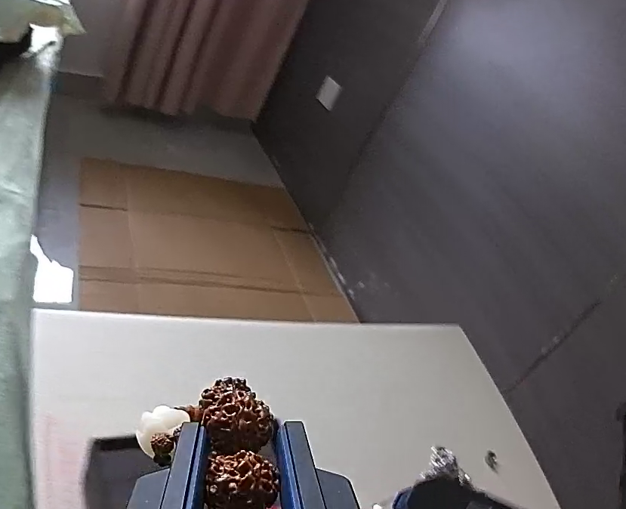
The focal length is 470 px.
the dark wall @ column 576, row 168 distance from viewpoint (metres): 0.723
the spot at column 309, row 276 depth (from camera) (metres): 1.231
more distant of the open dark jewelry box @ column 112, row 459 / the spot at column 177, row 105: spot at column 177, row 105
closest to lens, the spot at column 442, row 391 or the spot at column 364, row 137: spot at column 442, row 391
the spot at column 361, row 485 ↔ the dark wall @ column 576, row 168 distance (metres): 0.689
